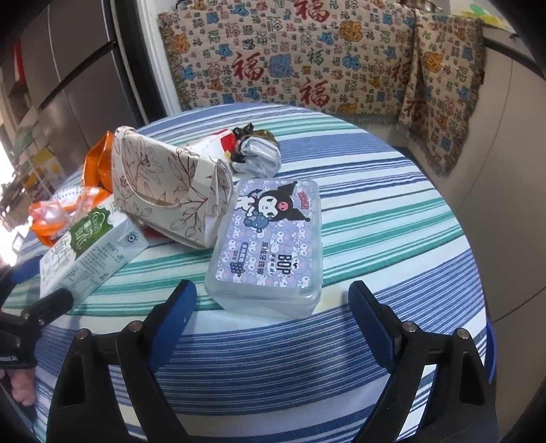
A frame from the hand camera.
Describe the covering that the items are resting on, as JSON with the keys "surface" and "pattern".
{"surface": "tablecloth", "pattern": "striped"}
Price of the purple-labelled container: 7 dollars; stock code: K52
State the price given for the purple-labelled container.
7 dollars
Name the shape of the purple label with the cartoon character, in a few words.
Rectangle with rounded corners
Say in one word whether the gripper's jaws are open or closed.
Open
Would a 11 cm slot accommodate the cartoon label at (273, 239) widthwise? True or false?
true
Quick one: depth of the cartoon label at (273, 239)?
11.3 cm
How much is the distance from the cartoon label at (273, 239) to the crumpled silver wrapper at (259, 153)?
9.8 cm
